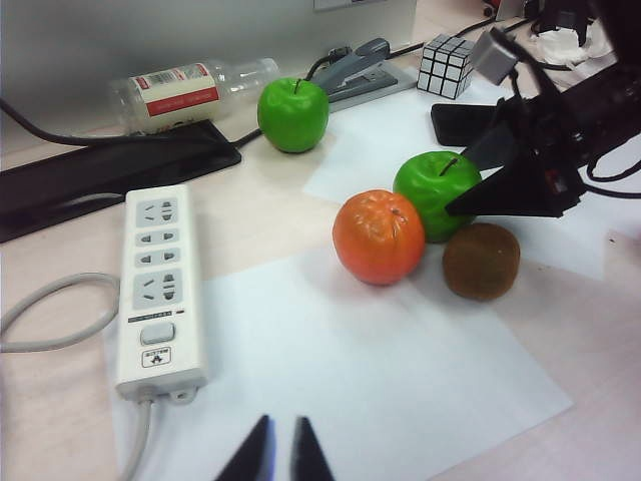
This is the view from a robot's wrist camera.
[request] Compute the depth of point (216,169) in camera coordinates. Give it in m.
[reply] ~0.499 metres.
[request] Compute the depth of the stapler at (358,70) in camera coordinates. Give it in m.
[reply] ~0.602 metres.
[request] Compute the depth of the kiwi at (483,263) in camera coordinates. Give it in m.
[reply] ~0.359 metres.
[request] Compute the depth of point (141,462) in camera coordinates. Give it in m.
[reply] ~0.290 metres.
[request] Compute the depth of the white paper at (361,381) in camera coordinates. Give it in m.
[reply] ~0.332 metres.
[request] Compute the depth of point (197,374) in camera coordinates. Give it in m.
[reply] ~0.306 metres.
